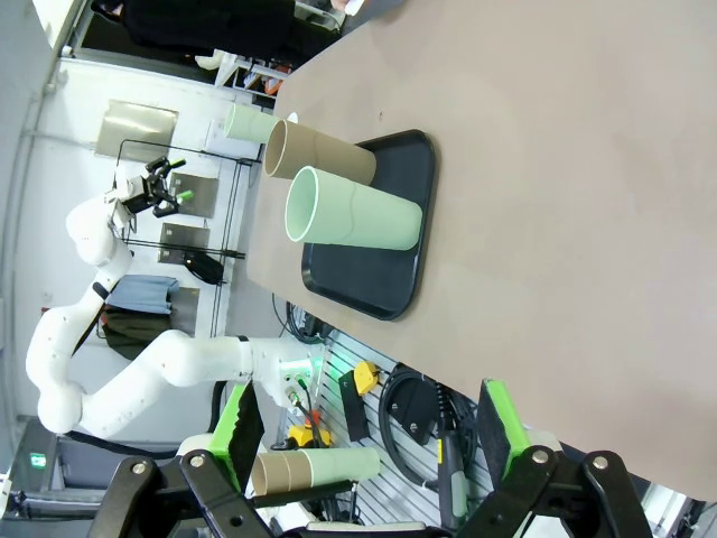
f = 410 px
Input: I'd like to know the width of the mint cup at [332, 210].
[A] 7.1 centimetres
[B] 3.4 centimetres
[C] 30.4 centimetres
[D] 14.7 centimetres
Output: A
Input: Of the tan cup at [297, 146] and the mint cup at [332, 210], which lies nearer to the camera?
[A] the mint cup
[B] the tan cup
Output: A
